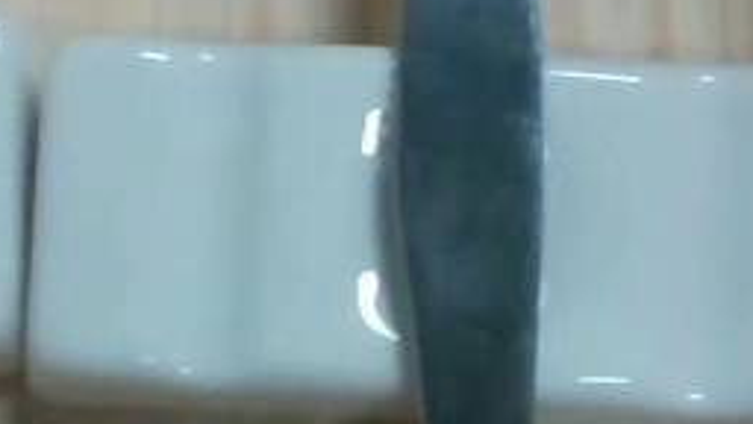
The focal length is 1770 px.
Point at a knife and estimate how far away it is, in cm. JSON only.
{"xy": [463, 122], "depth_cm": 22.0}
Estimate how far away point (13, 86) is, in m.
0.230
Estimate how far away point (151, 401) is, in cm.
22.7
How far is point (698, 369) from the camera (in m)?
0.218
